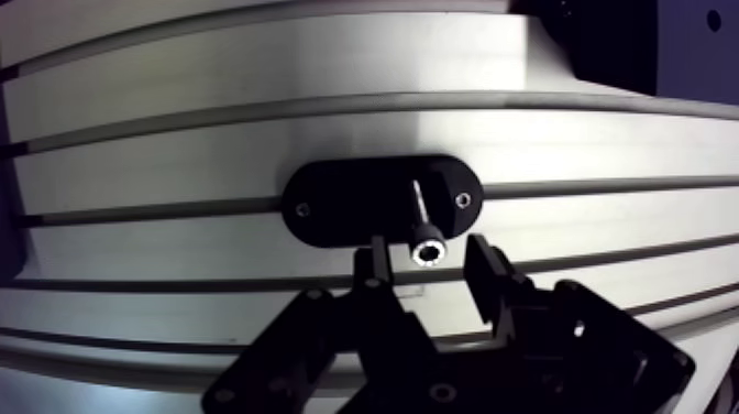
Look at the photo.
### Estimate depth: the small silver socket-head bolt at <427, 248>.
Its depth is about 0.180 m.

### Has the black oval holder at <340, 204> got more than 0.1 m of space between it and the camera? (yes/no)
Yes

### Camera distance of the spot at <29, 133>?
0.203 m from the camera.

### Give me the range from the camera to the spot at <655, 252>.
Approximately 0.243 m.

